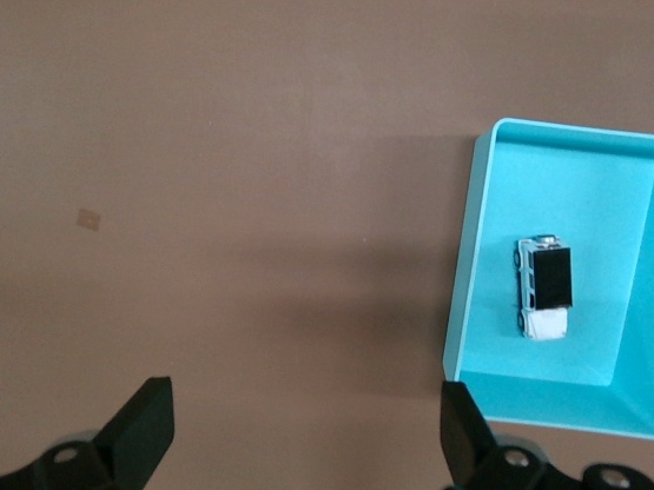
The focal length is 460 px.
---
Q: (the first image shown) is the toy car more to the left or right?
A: right
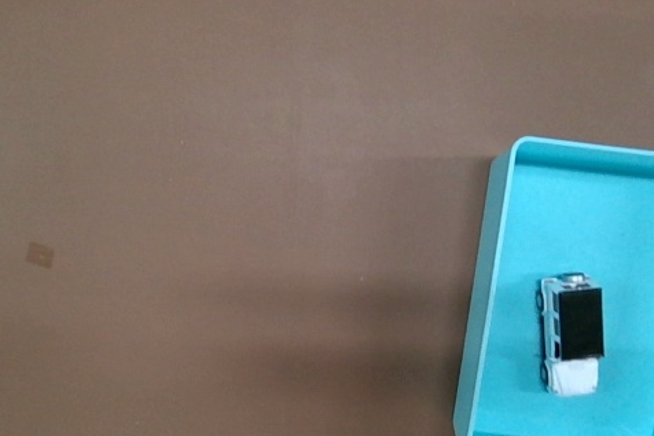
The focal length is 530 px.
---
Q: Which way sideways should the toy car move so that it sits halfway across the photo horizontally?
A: left
